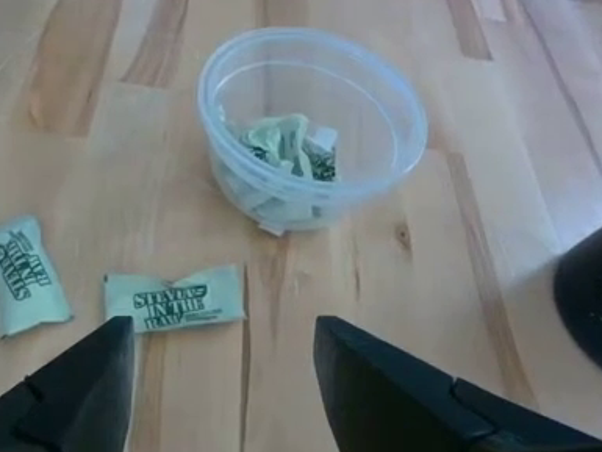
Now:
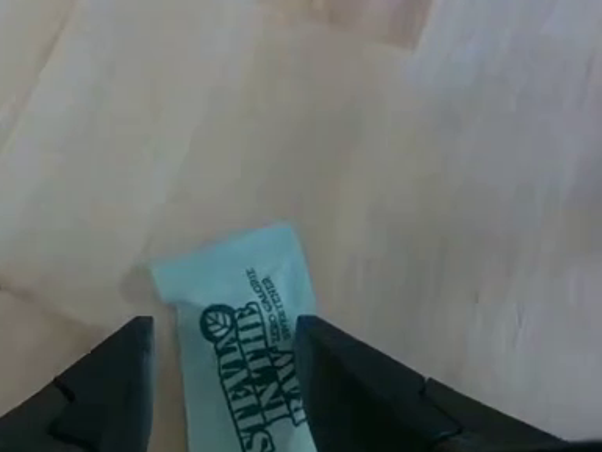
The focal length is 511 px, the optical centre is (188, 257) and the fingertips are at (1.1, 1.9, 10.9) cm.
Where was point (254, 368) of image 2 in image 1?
[17, 264]
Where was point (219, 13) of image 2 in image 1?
out of view
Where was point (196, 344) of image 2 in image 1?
out of view
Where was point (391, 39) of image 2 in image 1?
[76, 134]
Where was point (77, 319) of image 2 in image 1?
out of view
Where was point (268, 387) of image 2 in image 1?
[24, 270]
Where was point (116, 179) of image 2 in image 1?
out of view
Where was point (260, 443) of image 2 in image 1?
[23, 293]
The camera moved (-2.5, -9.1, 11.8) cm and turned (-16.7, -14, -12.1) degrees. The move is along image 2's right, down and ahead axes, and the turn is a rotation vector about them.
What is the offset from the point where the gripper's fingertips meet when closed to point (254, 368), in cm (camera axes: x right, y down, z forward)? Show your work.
Same point in image 1: (17, 264)
Lens distortion: small
Without the rotation = (17, 264) rotated by (16.7, 14, 12.1) degrees = (161, 92)
Shift in y = 92 - 368 = -276 px
Pixels from centre = 92 - 257 = -165 px
Depth = (focal length * move down - pixels from centre * move ahead) / shift = (511 * (-9.1) - (-165) * 11.8) / (-276) = (-4650.1 - (-1947)) / (-276) = -2703.1 / (-276) = 9.8 cm
Right of the camera = (x - centre x) * depth / focal length = (254 - 188) * 9.8 / 511 = 1.3 cm
Down from the camera = (y - centre y) * depth / focal length = (368 - 257) * 9.8 / 511 = 2.1 cm
Offset = (right, down, depth) - fingertips = (1.3, 2.1, 9.8) - (1.1, 1.9, 10.9) = (0.2, 0.2, -1.1) cm
Between the fingers? yes
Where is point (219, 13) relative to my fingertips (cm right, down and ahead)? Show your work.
Same point in image 1: out of view, so can't triangulate
Depth ~ 13.0 cm
Right of the camera = (x - centre x) * depth / focal length = (219 - 188) * 13.0 / 511 = 0.8 cm
Down from the camera = (y - centre y) * depth / focal length = (13 - 257) * 13.0 / 511 = -6.2 cm
Offset = (right, down, depth) - fingertips = (0.8, -6.2, 13.0) - (1.1, 1.9, 10.9) = (-0.3, -8.1, 2.1) cm
Between the fingers? no
